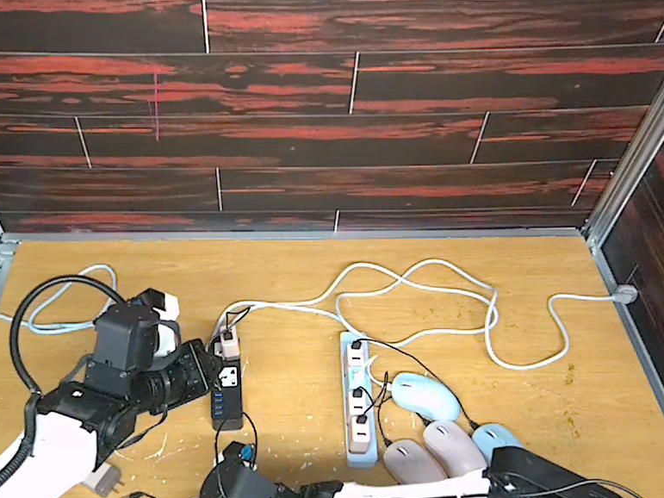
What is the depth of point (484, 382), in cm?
102.6
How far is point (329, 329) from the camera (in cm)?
108.9
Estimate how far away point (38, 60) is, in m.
0.977
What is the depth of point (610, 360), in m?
1.043
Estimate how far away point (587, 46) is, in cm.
95.2
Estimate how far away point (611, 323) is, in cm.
110.6
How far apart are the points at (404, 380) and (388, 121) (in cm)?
42.6
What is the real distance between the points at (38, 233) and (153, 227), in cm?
22.8
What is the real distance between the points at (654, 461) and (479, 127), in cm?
58.7
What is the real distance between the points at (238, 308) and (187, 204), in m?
0.231
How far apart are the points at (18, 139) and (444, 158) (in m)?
0.738
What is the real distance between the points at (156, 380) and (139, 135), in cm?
51.5
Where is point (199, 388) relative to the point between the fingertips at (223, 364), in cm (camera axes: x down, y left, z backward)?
1.6, 2.2, 10.5
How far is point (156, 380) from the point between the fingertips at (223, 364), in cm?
15.2
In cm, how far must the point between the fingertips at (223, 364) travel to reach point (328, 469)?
23.4
